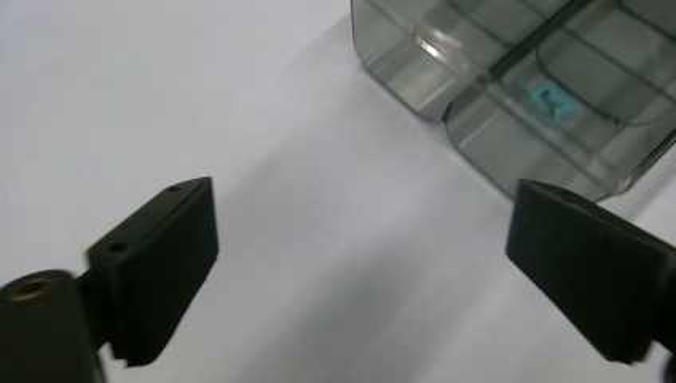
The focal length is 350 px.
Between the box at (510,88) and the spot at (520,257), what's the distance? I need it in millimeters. 106 millimeters
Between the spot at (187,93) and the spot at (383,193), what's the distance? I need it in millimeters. 116 millimeters
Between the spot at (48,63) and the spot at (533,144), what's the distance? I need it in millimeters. 264 millimeters
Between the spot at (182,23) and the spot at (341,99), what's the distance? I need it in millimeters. 109 millimeters
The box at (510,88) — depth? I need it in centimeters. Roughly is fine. 17 centimeters
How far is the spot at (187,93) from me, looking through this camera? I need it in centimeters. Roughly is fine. 18 centimeters
